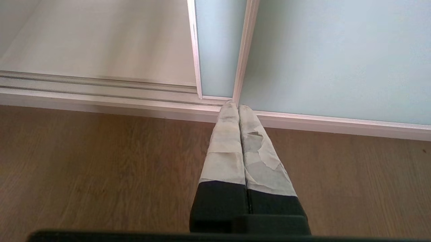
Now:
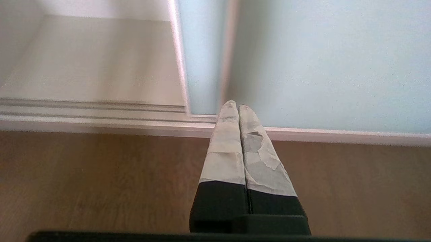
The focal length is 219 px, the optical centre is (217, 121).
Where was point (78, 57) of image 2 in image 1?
[82, 29]
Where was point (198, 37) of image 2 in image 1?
out of view
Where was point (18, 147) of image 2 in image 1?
[16, 123]
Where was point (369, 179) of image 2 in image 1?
[405, 180]
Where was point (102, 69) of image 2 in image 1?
[107, 43]
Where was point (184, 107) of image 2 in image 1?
[194, 88]
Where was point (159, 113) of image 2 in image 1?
[167, 93]
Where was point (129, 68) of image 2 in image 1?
[136, 42]
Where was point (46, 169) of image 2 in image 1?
[44, 149]
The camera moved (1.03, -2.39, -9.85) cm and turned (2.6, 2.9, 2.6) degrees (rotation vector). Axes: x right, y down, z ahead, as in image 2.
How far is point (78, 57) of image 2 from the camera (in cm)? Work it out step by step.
In image 1: (82, 29)
Lens distortion: small
Corrected for the turn = (82, 29) rotated by (-2.6, -2.9, -2.6) degrees = (65, 44)
Parallax in x = 65 - 78 = -13 px
Pixels from centre = 65 - 217 = -152 px
Depth = (focal length * move right - pixels from centre * move ahead) / parallax = (219 * 1.03 - (-152) * (-9.85)) / (-13) = (225.57 - 1497.2) / (-13) = -1271.63 / (-13) = 97.8 cm
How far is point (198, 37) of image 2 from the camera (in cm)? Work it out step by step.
In image 1: out of view, so can't triangulate
Estimated depth: about 50.6 cm
